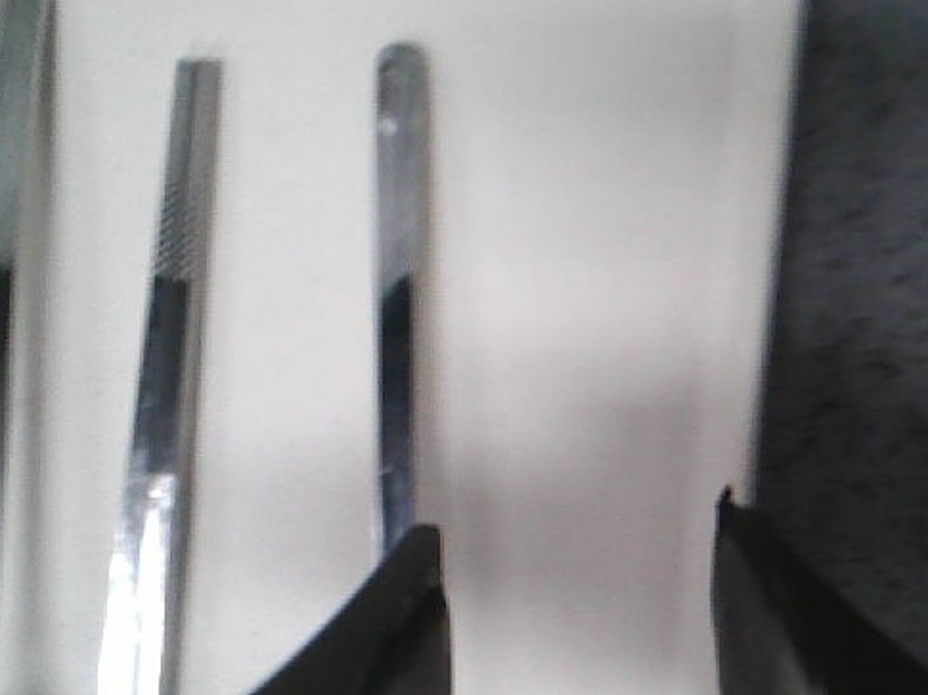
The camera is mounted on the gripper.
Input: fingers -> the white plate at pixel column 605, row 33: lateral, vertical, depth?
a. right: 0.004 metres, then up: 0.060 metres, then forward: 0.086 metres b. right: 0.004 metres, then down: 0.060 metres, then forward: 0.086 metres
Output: a.
